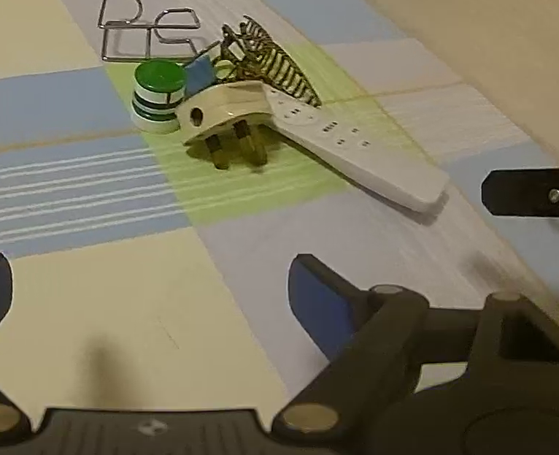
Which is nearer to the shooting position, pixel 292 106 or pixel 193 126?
pixel 193 126

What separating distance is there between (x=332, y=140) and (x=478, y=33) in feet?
0.705

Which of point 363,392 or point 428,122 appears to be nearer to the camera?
point 363,392

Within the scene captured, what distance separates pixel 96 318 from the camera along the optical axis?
220 millimetres

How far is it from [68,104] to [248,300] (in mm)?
164

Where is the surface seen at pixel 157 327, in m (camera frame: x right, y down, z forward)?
(-0.050, 0.043, 0.226)

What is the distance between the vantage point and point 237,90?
28.3 centimetres

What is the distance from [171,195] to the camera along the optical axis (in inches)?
10.96

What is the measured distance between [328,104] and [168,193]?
0.480 ft

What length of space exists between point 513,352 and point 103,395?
0.159 m

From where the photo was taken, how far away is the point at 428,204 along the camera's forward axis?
294 millimetres

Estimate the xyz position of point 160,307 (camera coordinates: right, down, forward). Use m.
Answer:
(-0.050, 0.036, 0.233)

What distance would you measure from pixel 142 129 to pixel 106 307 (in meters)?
0.122

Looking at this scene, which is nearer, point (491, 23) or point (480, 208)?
point (480, 208)

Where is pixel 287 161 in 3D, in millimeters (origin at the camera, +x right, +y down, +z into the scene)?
(5, -38, 318)

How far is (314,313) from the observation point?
132 millimetres

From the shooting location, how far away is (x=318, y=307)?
12.9 centimetres

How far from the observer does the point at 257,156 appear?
0.308 m

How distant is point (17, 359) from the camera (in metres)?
0.197

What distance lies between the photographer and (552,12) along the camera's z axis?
363 millimetres

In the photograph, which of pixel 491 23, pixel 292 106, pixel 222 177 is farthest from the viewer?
pixel 491 23

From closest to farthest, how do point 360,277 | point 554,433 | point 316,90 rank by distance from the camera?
point 554,433, point 360,277, point 316,90

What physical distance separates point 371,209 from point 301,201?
0.136 ft
